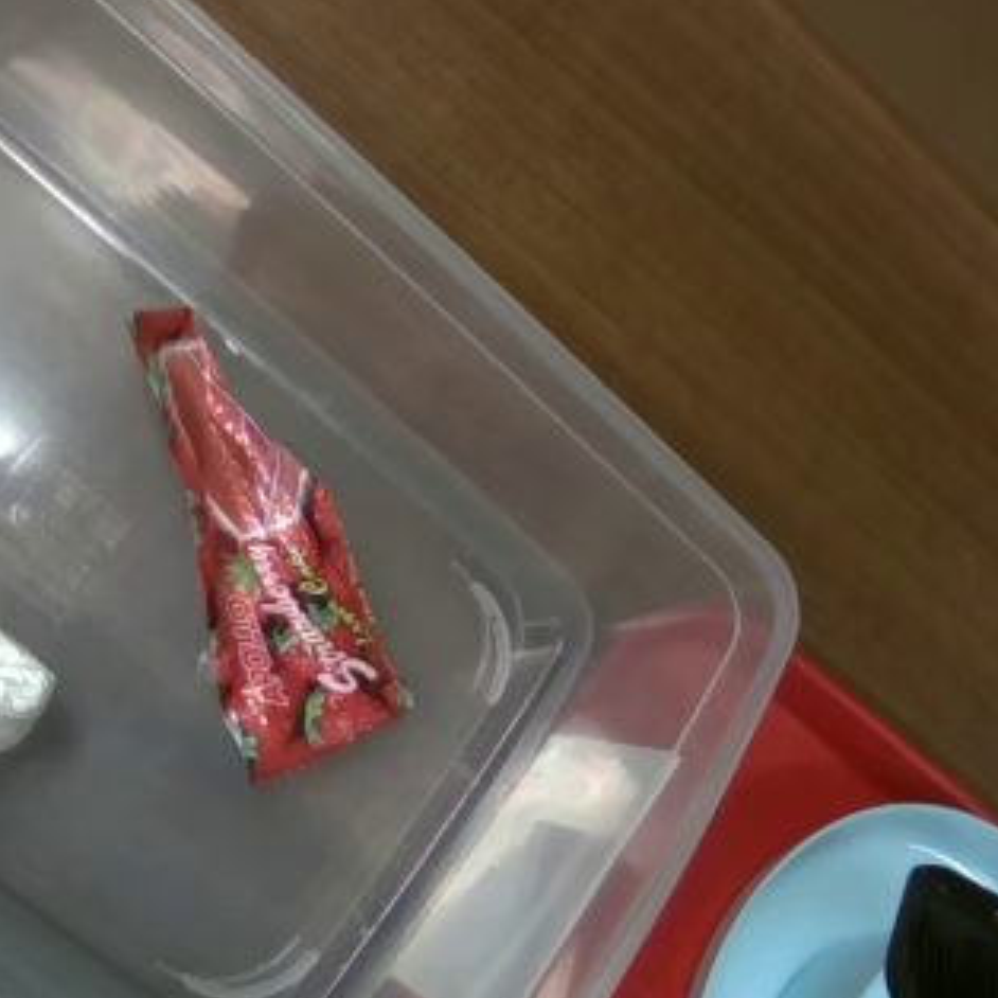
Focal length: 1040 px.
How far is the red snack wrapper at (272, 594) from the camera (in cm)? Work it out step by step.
Physical size ≈ 13.6 cm
Edge pixels: (161, 312), (335, 752)
Apparent size = sqrt((335 - 161)^2 + (752 - 312)^2) = 473 px
Depth = focal length * physical size / apparent size = 1040 * 13.6 / 473 = 29.9 cm
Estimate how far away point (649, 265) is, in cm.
38.1
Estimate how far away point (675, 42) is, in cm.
40.3
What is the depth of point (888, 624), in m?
0.388
